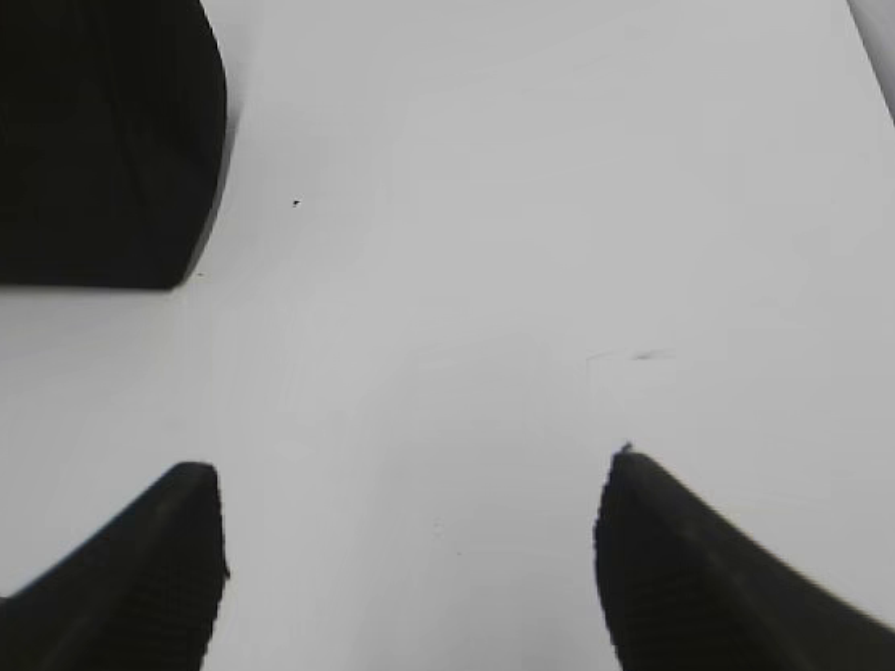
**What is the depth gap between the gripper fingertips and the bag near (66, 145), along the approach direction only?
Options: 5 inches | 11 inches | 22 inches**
11 inches

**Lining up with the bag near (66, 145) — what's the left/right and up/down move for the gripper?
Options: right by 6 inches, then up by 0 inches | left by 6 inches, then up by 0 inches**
left by 6 inches, then up by 0 inches

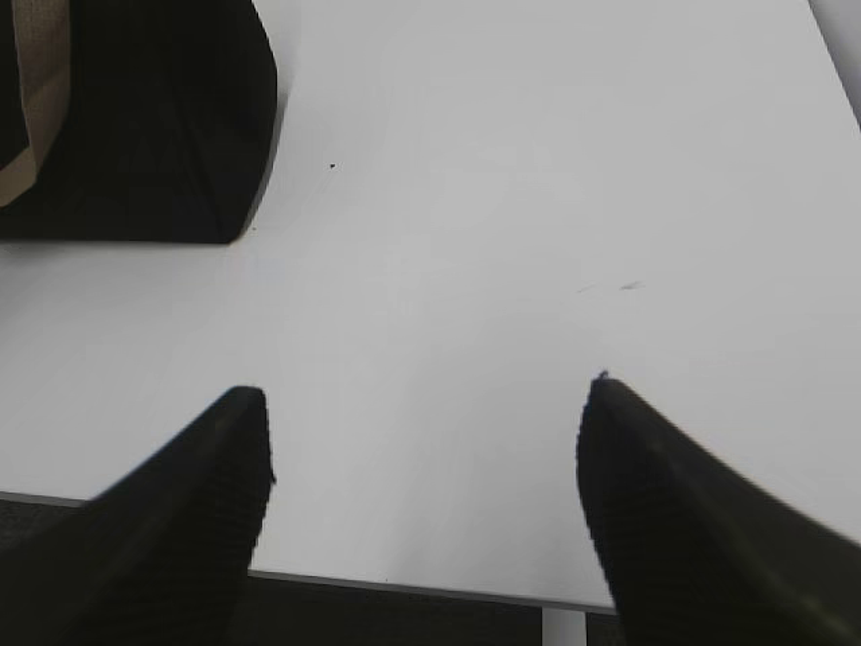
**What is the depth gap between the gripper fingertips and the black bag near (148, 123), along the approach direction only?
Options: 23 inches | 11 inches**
11 inches

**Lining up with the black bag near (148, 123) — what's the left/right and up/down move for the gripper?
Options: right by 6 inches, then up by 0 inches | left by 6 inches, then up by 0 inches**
left by 6 inches, then up by 0 inches

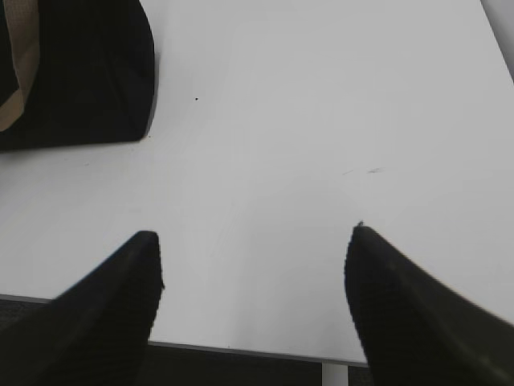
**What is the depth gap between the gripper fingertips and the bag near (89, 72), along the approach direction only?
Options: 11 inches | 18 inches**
11 inches

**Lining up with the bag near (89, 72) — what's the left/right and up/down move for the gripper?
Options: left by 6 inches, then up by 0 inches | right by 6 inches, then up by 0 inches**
left by 6 inches, then up by 0 inches

